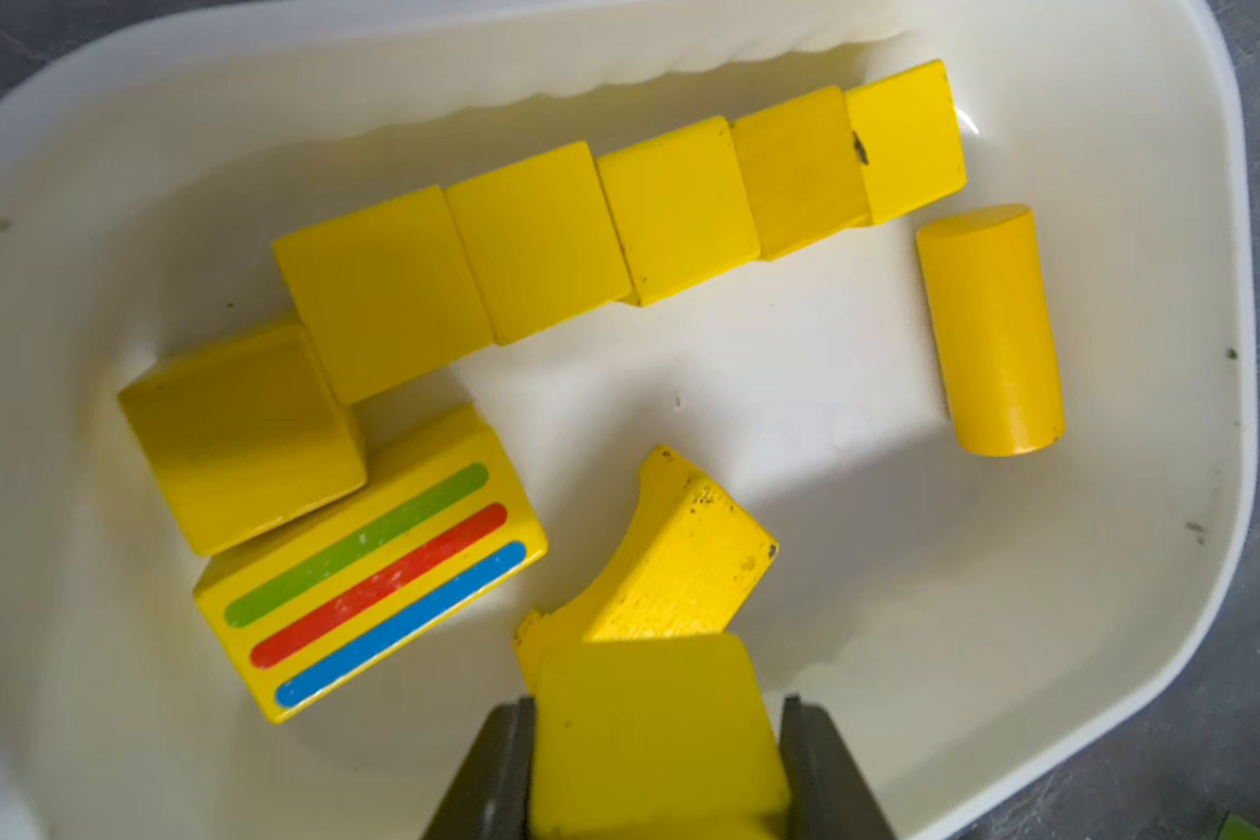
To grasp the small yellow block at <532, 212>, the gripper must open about 29 millimeters.
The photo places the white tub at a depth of 199 millimeters.
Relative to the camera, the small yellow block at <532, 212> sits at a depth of 140 millimeters.
